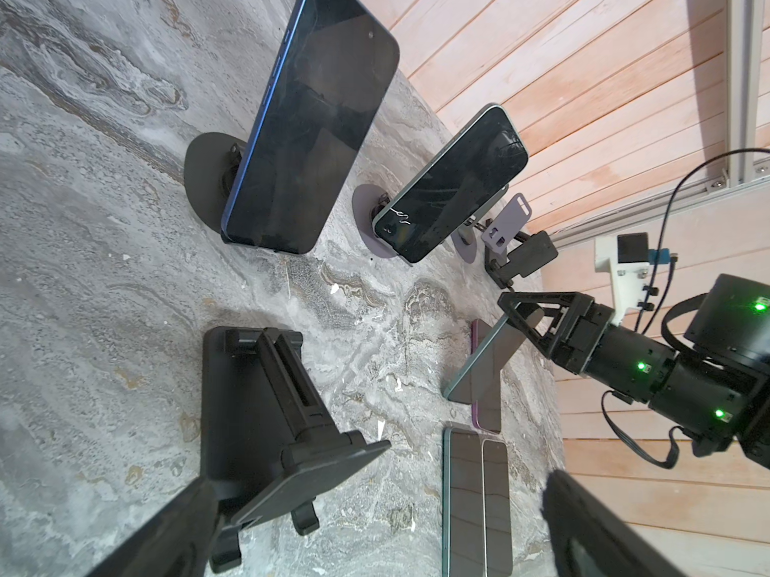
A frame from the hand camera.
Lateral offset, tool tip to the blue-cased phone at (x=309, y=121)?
Close to 4.1 centimeters to the left.
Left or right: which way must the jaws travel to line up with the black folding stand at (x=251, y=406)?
Left, judging by the image.
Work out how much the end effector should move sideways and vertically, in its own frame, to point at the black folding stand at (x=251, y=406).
You'd move 8.5 centimeters to the left and 7.3 centimeters down.
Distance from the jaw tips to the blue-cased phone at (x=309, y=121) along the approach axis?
Still 15.6 centimeters.
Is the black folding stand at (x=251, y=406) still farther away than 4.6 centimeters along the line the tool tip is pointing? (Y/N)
Y
